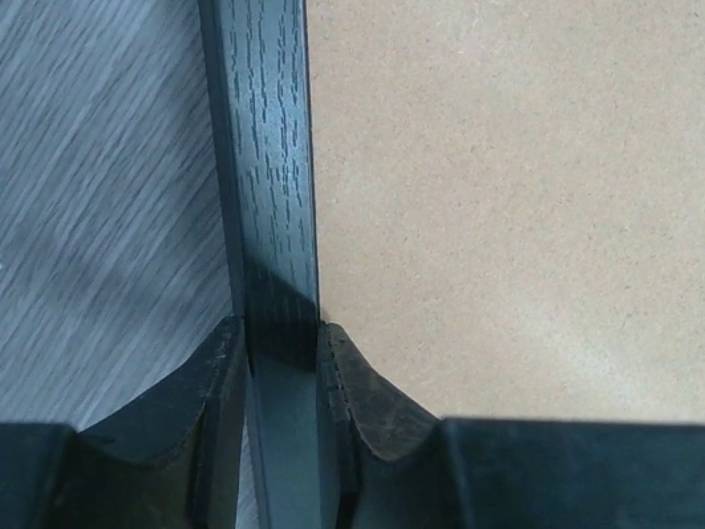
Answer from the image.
Q: Need depth of the spot at column 36, row 65 from the camera. Reply in plain English.
A: Estimated at 12.2 cm.
Q: In terms of distance from the camera, does the spot at column 583, row 210 exceed the spot at column 240, row 344?
A: Yes.
Q: Is the spot at column 152, row 424 nearer to the point the photo was taken from than the spot at column 64, row 237?
A: Yes.
Q: depth from camera for the spot at column 105, row 83
Reply in plain English.
A: About 12.9 cm from the camera.
Q: Could you estimate how far the spot at column 576, row 346 is from the camera? Reply in plain English.
A: Roughly 21.2 cm.
